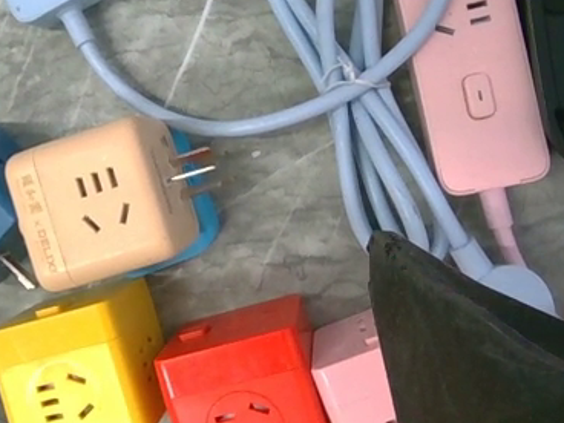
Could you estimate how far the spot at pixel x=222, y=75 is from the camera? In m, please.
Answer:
0.31 m
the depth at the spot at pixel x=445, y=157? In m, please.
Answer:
0.28 m
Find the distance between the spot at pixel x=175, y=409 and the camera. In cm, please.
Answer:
27 cm
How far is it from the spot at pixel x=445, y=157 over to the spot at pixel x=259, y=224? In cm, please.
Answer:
9 cm
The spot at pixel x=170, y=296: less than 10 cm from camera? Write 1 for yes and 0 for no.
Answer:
0
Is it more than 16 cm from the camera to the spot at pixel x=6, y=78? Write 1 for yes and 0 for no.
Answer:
1
